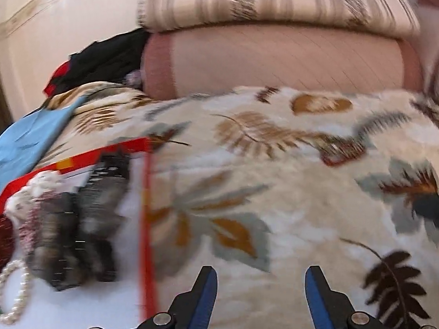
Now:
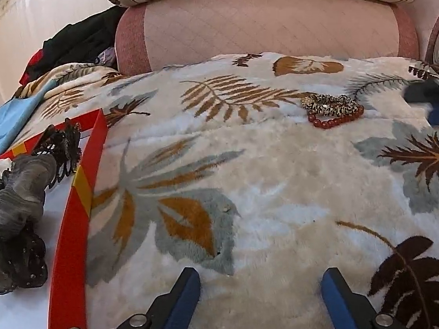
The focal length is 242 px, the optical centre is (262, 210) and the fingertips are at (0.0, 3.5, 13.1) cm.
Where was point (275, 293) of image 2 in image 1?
[298, 287]
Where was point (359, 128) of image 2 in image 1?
[361, 166]
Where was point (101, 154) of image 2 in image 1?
[150, 177]
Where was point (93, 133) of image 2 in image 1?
[144, 159]
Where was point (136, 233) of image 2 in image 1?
[193, 242]
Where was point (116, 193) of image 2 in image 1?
[172, 212]
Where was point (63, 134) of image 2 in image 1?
[121, 159]
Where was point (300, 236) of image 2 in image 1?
[315, 248]
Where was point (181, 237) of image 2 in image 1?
[230, 246]
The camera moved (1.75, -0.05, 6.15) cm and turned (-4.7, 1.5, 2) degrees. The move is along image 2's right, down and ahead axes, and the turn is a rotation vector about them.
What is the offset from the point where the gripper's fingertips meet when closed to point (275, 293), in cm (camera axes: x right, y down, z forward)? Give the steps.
Match in image 1: (298, 287)
Lens distortion: small
With the camera's turn undone = (298, 287) rotated by (4.7, -1.5, -2) degrees = (293, 264)
Shift in y = 264 - 293 = -29 px
Pixels from centre = 264 - 210 = 54 px
Depth = (focal length * move down - pixels from centre * move ahead) / shift = (242 * (-0.05) - 54 * 6.15) / (-29) = (-12.1 - 332.1) / (-29) = -344.2 / (-29) = 11.9 cm
Right of the camera ~ 0.7 cm
Down from the camera ~ 4.3 cm
Offset = (right, down, depth) - fingertips = (0.7, 4.3, 11.9) - (0.0, 3.5, 13.1) = (0.7, 0.8, -1.2) cm
Would the fingertips close on that exact spot? yes
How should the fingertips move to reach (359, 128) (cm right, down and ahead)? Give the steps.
Match in image 1: (361, 166)
Lens distortion: too large to triangulate
Depth by eye ~ 22.1 cm
Right of the camera ~ 9.9 cm
Down from the camera ~ -8.3 cm
Offset = (right, down, depth) - fingertips = (9.9, -8.3, 22.1) - (0.0, 3.5, 13.1) = (9.9, -11.8, 9.0) cm
Would the fingertips close on that exact spot? no
